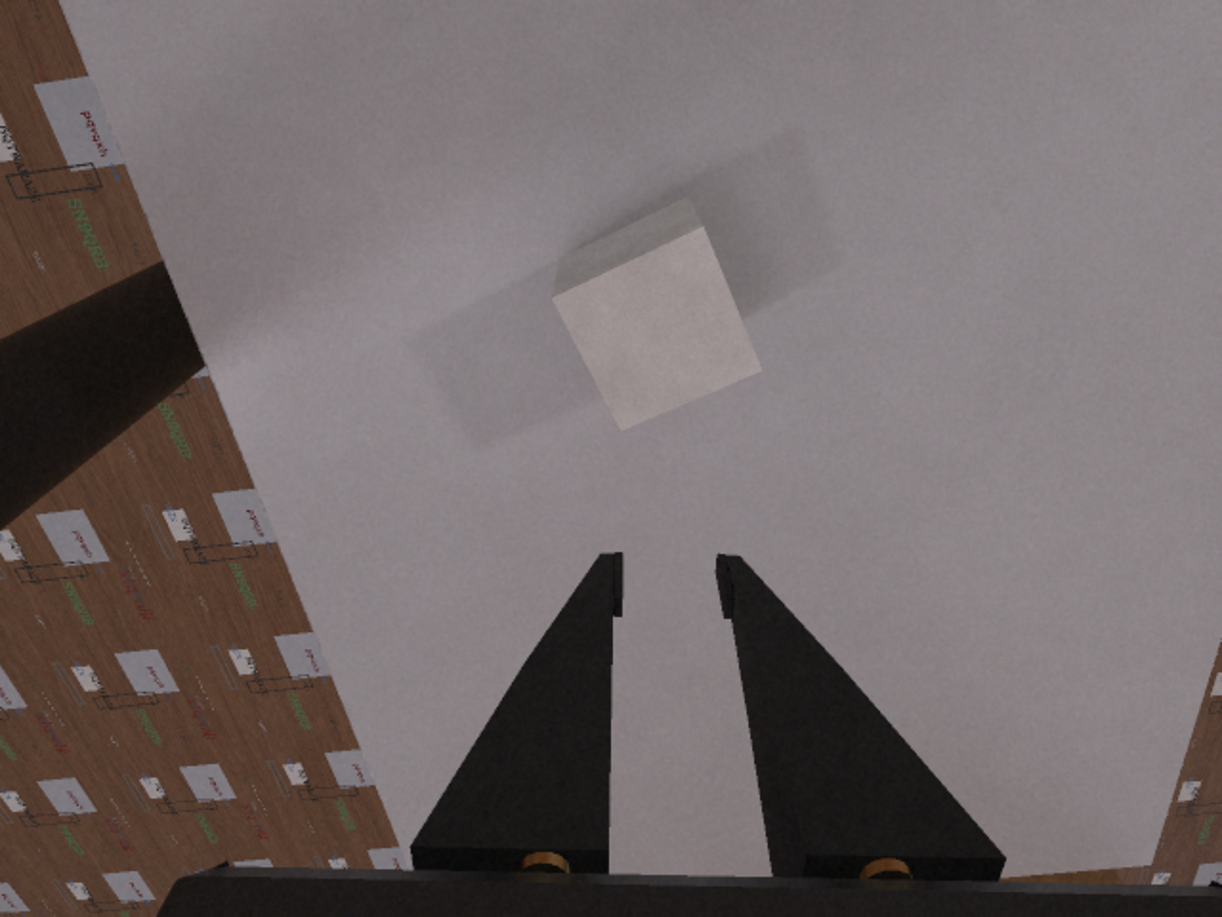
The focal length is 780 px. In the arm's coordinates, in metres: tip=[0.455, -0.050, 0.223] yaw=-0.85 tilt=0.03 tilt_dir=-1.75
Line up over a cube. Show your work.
Cube: pixel (653, 316)
Where the gripper would land: (639, 318)
Error right in the image ≈ 0.006 m
Error up in the image ≈ 0.000 m
Image right, in the arm's axes = (cos(yaw), sin(yaw)) = (cos(-0.85), sin(-0.85)) = (0.660, -0.751)
Image up, in the arm's axes = (-sin(yaw), cos(yaw)) = (0.751, 0.660)
Move = error right × image right + error up × image up = 0.006 × (0.660, -0.751) + 0.000 × (0.751, 0.660) = (0.004, -0.005) m
Goal = tip + move = (0.455, -0.050) + (0.004, -0.005) = (0.459, -0.055) m
Distance to move = √(0.004² + (-0.005)²) = 0.006 m
Lined up before moving (within 0.02 m)? 0.006 < 0.02, so yes
